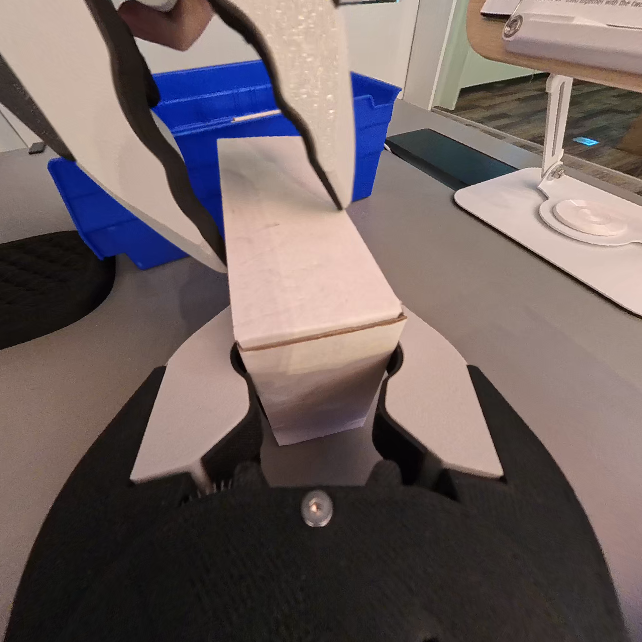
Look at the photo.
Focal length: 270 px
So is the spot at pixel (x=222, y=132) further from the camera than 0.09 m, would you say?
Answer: Yes.
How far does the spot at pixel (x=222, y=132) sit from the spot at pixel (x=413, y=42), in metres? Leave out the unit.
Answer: 3.622
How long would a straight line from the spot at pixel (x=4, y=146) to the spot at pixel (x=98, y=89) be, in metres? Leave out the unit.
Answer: 2.911
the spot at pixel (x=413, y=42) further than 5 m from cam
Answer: No.
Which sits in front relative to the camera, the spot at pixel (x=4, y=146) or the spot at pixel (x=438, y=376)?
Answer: spot at pixel (x=438, y=376)
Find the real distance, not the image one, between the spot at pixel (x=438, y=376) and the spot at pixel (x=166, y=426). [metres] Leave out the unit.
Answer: 0.079
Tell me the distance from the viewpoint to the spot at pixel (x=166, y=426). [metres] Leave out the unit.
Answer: 0.070
